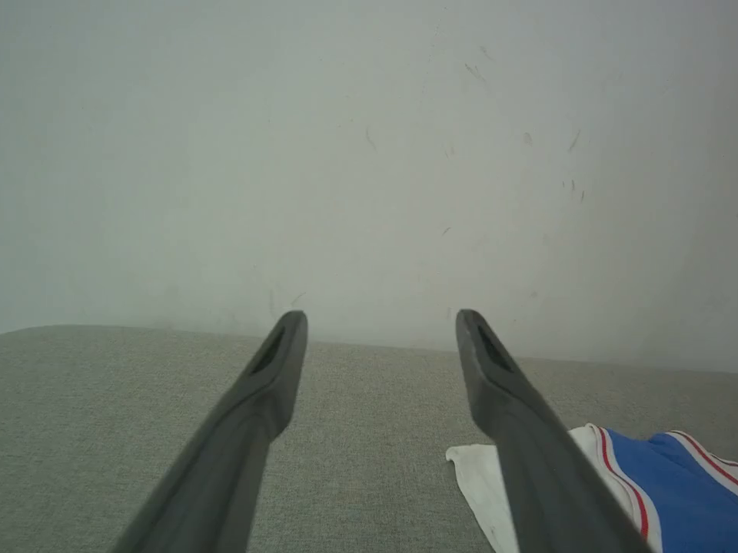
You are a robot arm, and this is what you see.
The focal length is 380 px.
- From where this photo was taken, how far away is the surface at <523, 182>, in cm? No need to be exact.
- 50 centimeters
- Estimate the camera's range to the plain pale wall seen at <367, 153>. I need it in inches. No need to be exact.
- 19 inches
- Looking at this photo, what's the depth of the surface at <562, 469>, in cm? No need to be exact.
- 6 centimeters
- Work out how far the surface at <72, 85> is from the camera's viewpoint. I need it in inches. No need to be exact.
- 18 inches
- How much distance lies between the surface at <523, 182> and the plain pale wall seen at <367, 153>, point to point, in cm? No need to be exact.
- 21 centimeters
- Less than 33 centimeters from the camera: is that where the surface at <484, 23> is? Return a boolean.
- False
